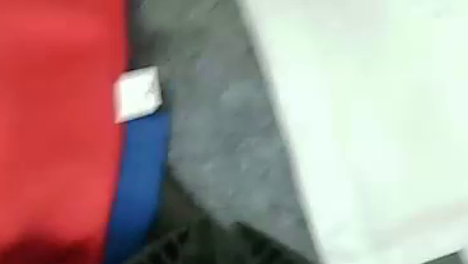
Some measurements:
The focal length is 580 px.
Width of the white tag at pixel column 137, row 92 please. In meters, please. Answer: 0.016 m.
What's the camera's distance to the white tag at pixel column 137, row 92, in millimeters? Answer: 212 mm.
